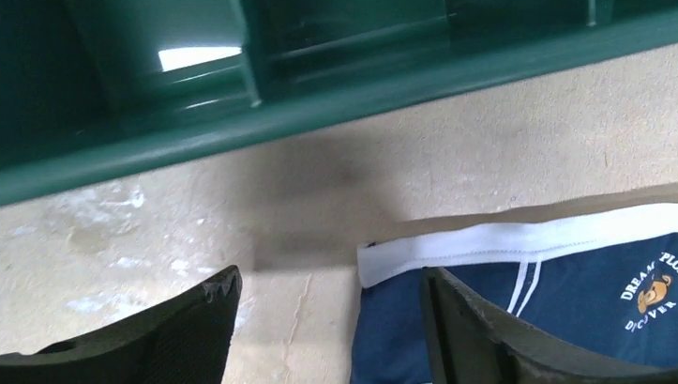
**For this image, determine the depth of the underwear at column 603, row 268.
(a) 51 mm
(b) 165 mm
(c) 92 mm**
(b) 165 mm

**Give the depth of point column 97, row 222 relative to the camera.
(a) 154 mm
(b) 106 mm**
(a) 154 mm

**How far from point column 6, row 259 is the underwear at column 603, row 268?
(a) 941 mm
(b) 475 mm
(c) 1863 mm
(d) 240 mm**
(d) 240 mm

**Which is more close to camera, point column 466, row 23 or point column 144, row 228?
(a) point column 466, row 23
(b) point column 144, row 228**
(a) point column 466, row 23

